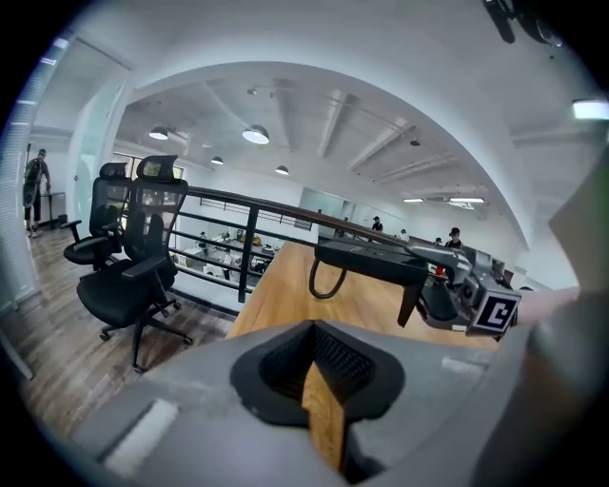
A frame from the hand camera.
Query: how far is the surface at (206, 133) from the surface at (373, 187) in real life
Answer in m. Leave out the unit.
Result: 7.29
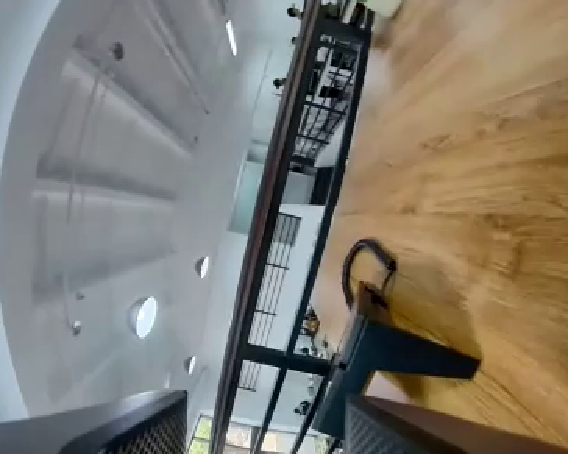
Query: how far is the surface at (181, 208) from the surface at (256, 333) in real life
Answer in m. Leave out the unit.
Result: 4.19
